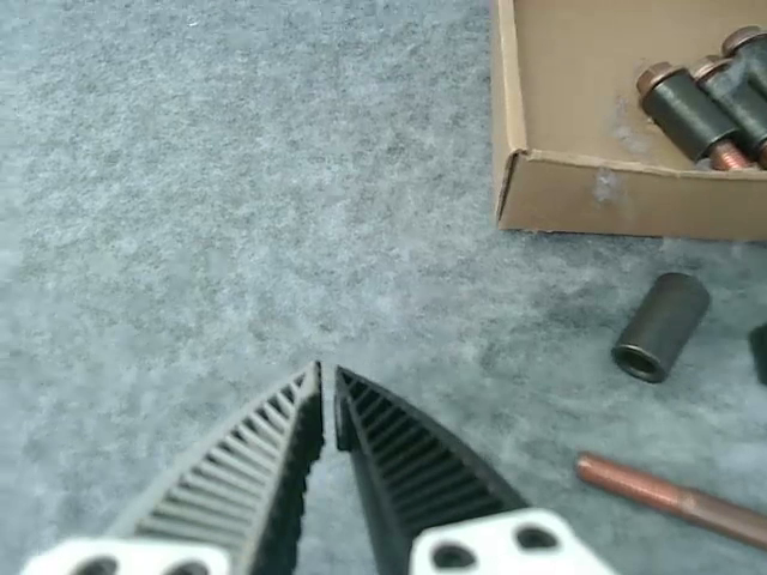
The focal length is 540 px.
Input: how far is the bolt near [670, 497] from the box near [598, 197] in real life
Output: Approximately 8.9cm
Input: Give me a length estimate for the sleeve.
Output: Approximately 3.7cm
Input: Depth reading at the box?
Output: Approximately 17.0cm
